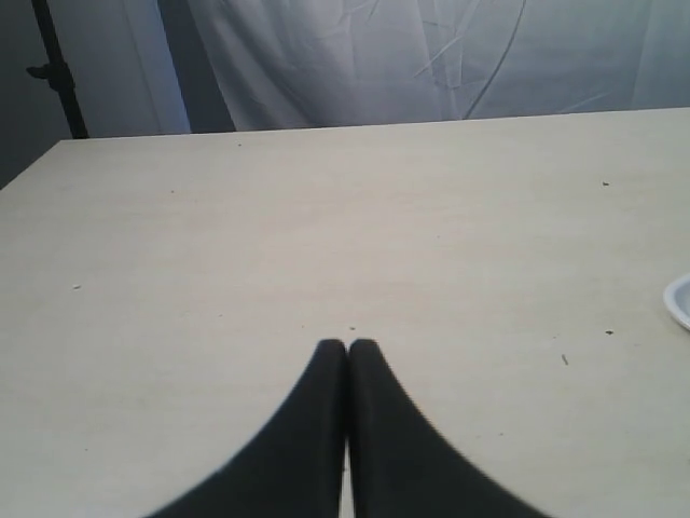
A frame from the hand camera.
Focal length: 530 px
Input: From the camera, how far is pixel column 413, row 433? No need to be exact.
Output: About 8 cm.
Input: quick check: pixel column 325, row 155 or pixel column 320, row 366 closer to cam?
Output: Pixel column 320, row 366.
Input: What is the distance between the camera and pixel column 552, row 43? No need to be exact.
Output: About 74 cm.
